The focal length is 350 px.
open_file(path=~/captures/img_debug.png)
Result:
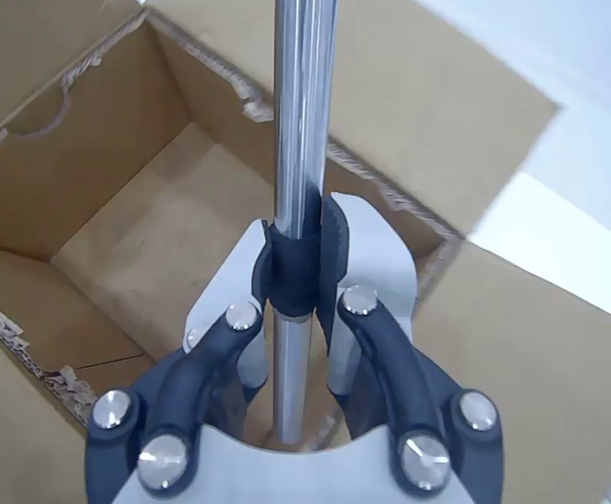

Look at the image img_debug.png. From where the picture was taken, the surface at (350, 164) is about 252 mm away.
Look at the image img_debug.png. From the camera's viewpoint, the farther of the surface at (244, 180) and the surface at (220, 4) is the surface at (244, 180).
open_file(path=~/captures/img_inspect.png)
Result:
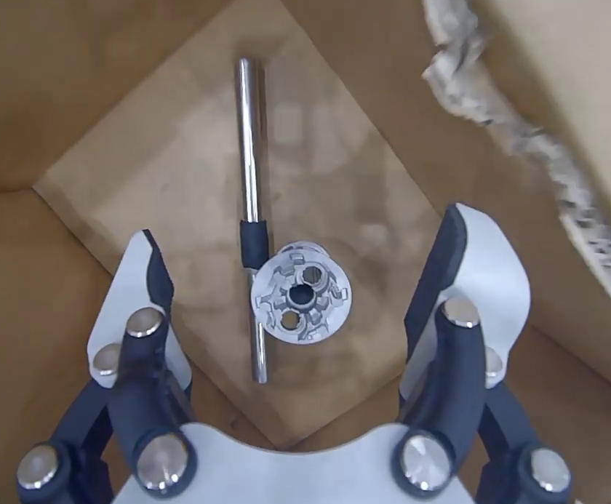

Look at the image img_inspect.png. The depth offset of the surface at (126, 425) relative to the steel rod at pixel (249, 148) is -166 mm.
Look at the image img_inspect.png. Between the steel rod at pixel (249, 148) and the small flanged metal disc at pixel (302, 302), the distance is 107 mm.
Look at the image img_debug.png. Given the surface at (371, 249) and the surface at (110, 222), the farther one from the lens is the surface at (110, 222).
